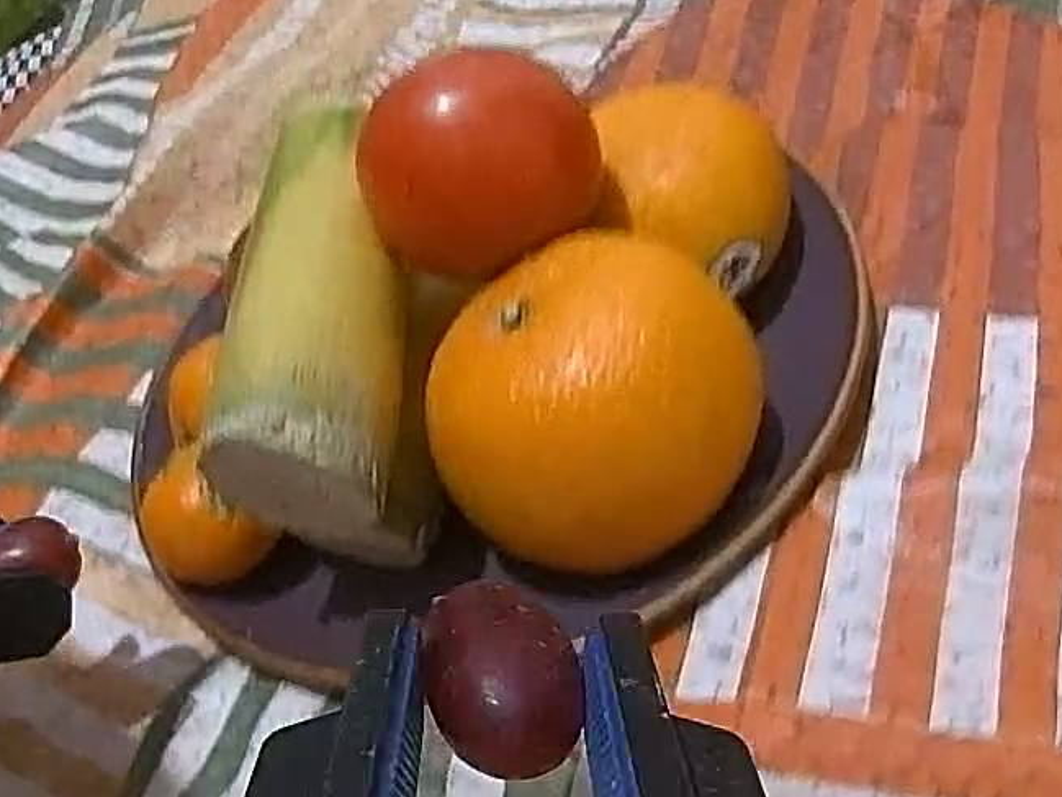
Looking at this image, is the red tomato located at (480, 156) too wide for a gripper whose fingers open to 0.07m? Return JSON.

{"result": false}

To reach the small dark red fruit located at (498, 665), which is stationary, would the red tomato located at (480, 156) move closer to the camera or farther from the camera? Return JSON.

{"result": "closer"}

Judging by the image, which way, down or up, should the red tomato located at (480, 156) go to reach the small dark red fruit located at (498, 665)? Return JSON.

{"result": "down"}

